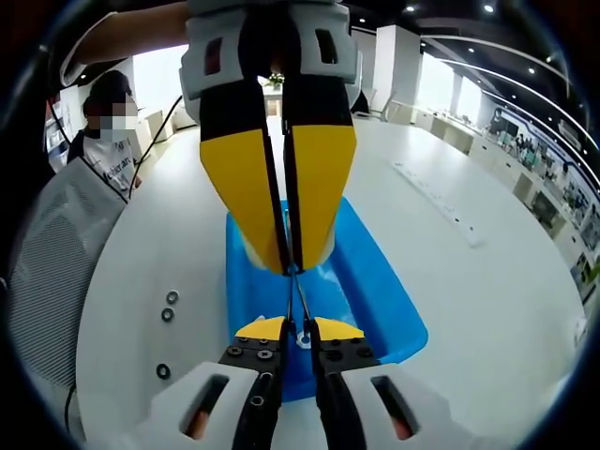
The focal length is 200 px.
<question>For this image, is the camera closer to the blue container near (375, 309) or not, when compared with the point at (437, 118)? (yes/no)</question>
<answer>Yes.</answer>
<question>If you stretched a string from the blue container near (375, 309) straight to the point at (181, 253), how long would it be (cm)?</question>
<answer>22 cm.</answer>
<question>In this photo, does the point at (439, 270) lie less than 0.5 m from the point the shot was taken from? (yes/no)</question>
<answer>Yes.</answer>
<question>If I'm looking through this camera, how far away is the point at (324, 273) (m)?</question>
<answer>0.20 m.</answer>
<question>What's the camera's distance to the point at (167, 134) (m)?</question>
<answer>3.13 m.</answer>
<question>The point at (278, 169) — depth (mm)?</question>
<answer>360 mm.</answer>
